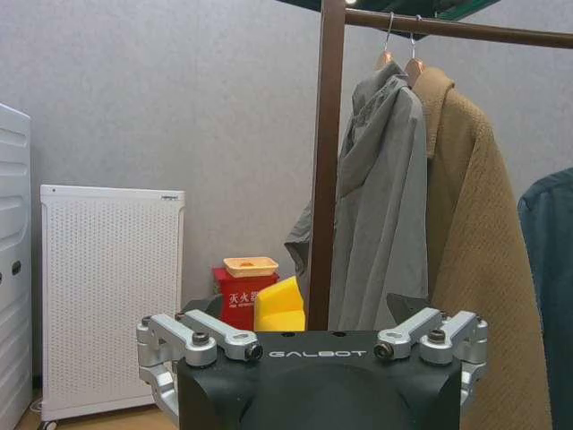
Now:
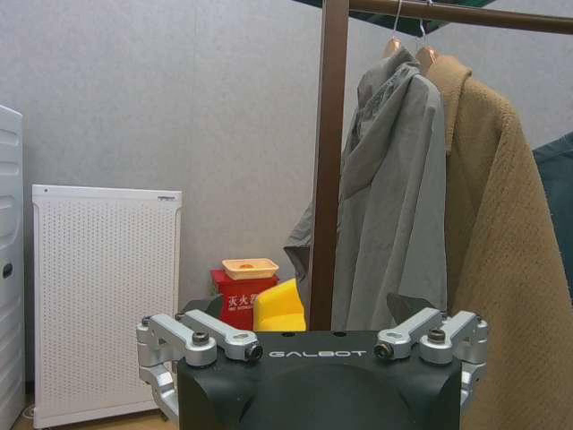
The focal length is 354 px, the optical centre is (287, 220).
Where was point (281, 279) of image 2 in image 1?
[281, 277]
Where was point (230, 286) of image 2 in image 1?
[231, 283]
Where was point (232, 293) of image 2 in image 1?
[233, 290]
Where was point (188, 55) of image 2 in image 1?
[190, 58]
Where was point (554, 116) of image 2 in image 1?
[545, 118]
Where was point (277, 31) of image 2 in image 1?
[277, 34]
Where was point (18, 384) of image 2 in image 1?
[26, 378]
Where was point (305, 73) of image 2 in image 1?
[305, 75]
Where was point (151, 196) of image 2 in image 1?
[155, 196]
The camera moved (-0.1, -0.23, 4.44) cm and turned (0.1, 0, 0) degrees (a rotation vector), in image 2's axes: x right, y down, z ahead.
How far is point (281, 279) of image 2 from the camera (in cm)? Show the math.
Same point in image 1: (281, 277)
Lens distortion: small
Without the rotation = (281, 277) rotated by (-0.1, 0, 0) degrees = (281, 278)
Parallax in y = 278 - 279 = -1 px, too small to triangulate
Depth by eye ≈ 217.6 cm
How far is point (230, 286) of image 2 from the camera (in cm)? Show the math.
Same point in image 1: (231, 283)
Lens distortion: small
Without the rotation = (231, 283) rotated by (-0.1, 0, 0) degrees = (231, 284)
Parallax in y = 284 - 286 = -2 px, too small to triangulate
Depth by eye ≈ 186.1 cm
